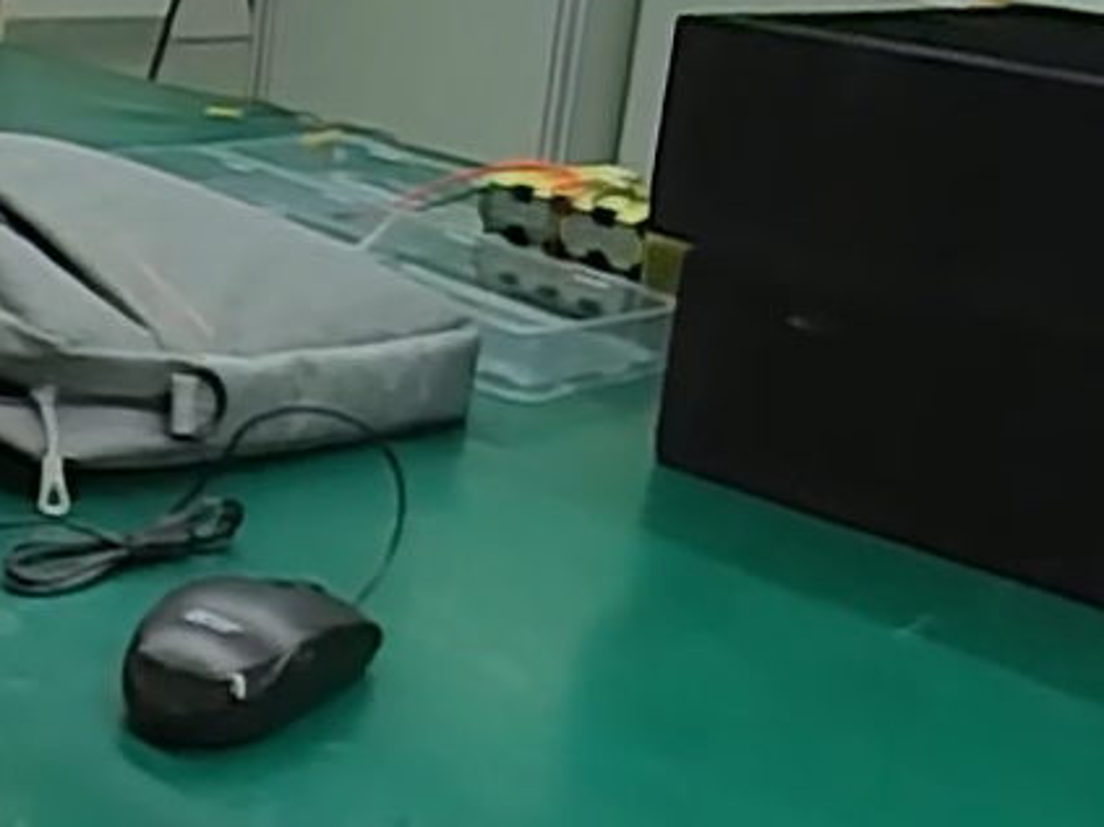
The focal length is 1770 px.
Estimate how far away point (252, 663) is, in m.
0.60
